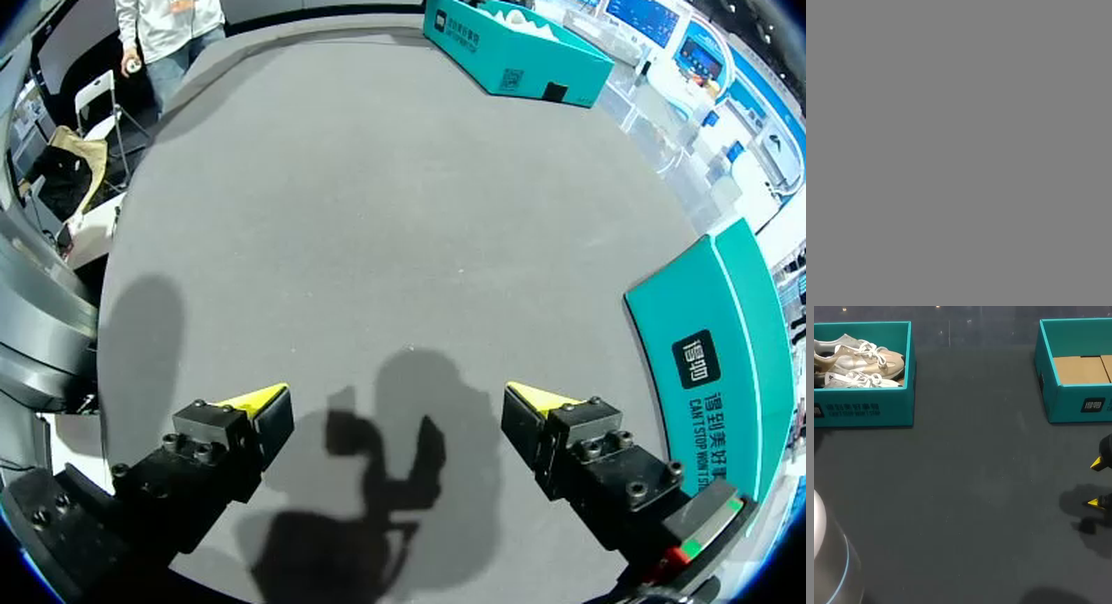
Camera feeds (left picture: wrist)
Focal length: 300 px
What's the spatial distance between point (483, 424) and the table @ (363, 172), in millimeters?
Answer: I get 287 mm.
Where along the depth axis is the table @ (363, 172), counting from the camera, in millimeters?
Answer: 311 mm from the camera.
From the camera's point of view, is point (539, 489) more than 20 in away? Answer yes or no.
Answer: no
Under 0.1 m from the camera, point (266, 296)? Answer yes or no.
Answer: no
